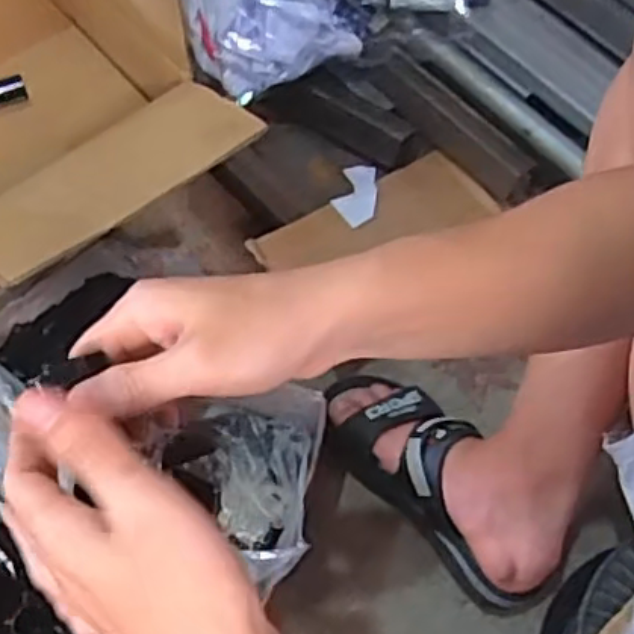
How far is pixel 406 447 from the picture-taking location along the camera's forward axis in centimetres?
75.7

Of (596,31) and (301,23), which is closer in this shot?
(301,23)

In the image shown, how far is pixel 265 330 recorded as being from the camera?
385 mm

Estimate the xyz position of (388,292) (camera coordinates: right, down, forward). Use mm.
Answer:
(33, -11, 413)

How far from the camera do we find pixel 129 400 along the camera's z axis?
1.236 ft

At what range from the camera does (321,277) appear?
0.403 metres

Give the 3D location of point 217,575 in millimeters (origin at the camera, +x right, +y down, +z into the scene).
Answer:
(-35, 91, 301)

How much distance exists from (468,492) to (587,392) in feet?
0.406

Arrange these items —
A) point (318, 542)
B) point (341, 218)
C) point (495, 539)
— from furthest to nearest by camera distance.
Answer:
1. point (341, 218)
2. point (318, 542)
3. point (495, 539)

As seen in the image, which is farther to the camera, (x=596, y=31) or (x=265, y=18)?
(x=596, y=31)

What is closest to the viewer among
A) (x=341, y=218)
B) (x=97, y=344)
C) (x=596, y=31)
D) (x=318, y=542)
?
(x=97, y=344)

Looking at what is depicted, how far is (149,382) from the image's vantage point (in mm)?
378

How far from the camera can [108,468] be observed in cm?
30.7

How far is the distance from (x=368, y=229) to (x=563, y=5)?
364 millimetres

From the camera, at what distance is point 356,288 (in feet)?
1.333

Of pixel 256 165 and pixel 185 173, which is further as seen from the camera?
pixel 256 165

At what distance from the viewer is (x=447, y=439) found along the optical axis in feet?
2.418

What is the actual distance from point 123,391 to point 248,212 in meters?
0.569

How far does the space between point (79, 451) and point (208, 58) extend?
706mm

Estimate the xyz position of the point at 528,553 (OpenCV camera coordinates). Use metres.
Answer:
(0.169, 0.188, 0.701)

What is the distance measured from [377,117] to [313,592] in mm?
507

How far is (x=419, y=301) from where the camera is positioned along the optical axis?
0.418 meters

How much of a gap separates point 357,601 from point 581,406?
0.259 metres
